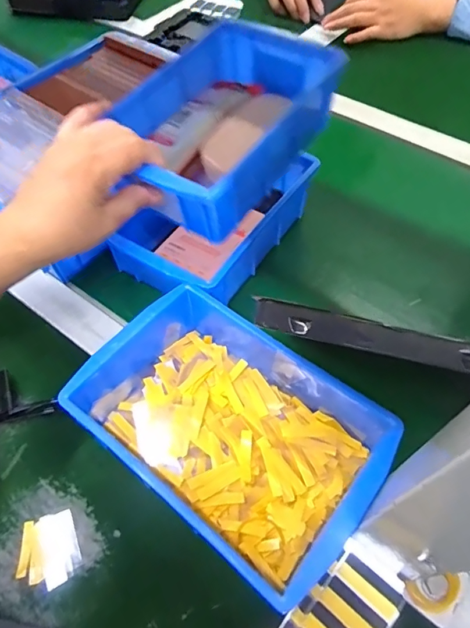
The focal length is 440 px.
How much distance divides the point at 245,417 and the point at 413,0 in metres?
0.687

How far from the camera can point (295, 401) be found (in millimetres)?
342

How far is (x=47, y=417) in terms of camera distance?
0.356 metres

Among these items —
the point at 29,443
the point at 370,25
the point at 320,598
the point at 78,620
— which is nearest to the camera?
the point at 320,598

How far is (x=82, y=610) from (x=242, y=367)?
0.193 meters

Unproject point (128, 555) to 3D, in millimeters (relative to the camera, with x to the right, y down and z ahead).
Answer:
(-73, 166, 306)

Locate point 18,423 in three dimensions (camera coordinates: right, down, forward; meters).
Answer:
(-0.173, 0.088, 0.355)

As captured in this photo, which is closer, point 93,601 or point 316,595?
point 316,595

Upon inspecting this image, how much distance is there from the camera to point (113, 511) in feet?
1.045

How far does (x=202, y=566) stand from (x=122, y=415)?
0.392 feet

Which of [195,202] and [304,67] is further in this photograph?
[304,67]

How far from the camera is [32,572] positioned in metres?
0.297

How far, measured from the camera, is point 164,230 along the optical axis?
468 millimetres

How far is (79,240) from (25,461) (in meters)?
0.173

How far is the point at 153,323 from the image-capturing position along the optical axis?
1.125 feet

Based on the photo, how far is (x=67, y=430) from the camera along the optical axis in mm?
349

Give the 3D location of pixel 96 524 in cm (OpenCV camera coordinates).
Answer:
(-9.8, 14.8, 31.4)

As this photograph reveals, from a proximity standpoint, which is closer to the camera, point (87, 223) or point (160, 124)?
point (87, 223)

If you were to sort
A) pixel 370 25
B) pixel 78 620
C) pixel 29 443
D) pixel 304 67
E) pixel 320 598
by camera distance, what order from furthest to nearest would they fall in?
1. pixel 370 25
2. pixel 304 67
3. pixel 29 443
4. pixel 78 620
5. pixel 320 598

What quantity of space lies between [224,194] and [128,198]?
0.073 metres

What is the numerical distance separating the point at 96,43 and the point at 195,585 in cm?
58.0

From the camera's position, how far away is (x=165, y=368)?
0.358 m

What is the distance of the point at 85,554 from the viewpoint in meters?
0.304
